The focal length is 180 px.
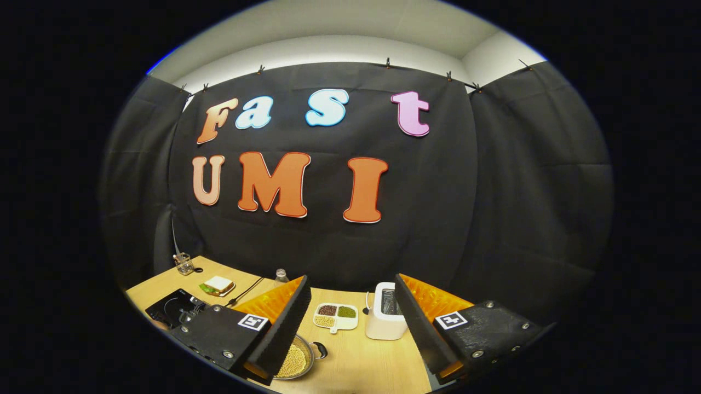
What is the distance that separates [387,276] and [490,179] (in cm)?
69.5

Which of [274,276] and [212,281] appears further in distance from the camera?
[274,276]

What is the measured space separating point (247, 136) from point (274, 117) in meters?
0.152

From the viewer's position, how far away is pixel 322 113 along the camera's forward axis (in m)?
0.620

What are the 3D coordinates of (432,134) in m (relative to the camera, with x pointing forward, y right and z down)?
(0.638, 0.364, -0.381)

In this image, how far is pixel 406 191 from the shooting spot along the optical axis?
68.1 centimetres

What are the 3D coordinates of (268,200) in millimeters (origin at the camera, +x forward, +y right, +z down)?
(702, -330, -64)

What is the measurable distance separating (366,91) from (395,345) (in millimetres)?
1073

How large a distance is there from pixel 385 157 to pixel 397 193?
0.164 m

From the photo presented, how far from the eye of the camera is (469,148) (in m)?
0.635

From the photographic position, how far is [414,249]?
72.5 cm

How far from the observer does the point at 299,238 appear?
28.93 inches

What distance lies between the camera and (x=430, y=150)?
0.646 m

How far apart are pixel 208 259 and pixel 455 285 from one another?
1.395m

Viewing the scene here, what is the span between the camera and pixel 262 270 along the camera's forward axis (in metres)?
0.781

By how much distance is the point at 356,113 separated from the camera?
622mm

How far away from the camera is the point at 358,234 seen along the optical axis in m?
0.720

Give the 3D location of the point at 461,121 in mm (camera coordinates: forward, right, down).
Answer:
(610, 529, -484)

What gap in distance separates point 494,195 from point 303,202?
0.830 m

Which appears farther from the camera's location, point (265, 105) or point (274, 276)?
point (274, 276)
